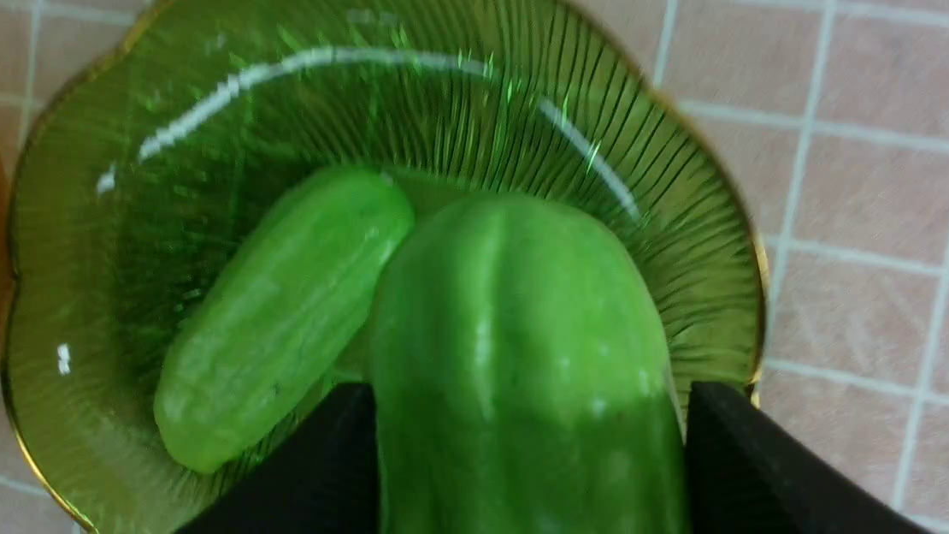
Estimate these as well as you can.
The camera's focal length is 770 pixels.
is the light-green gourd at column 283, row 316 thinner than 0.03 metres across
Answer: No
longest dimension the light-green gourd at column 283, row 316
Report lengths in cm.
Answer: Roughly 11.5 centimetres.
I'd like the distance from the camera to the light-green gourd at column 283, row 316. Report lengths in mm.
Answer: Somewhere near 250 millimetres.
